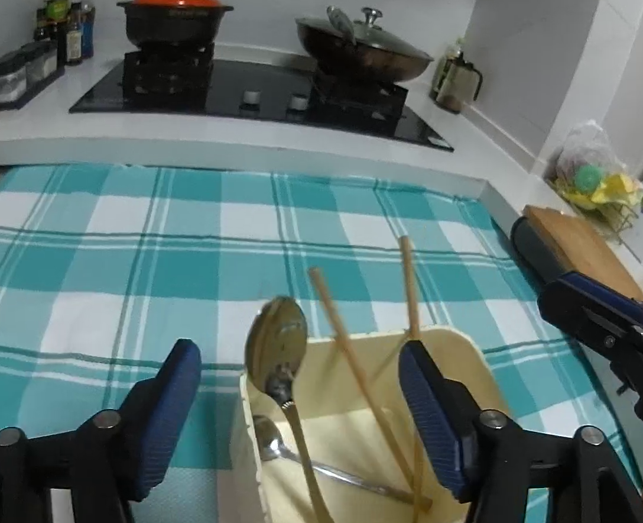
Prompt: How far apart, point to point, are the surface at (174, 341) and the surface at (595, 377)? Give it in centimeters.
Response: about 55.6 centimeters

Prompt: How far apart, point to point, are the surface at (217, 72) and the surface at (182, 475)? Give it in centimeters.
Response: about 80.2 centimeters

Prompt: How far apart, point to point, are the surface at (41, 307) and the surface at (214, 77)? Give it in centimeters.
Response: about 62.2 centimeters

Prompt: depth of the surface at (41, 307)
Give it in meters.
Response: about 0.287 meters

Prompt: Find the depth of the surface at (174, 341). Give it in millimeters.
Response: about 311 millimeters

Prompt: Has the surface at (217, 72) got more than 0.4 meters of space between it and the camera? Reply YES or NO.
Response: YES

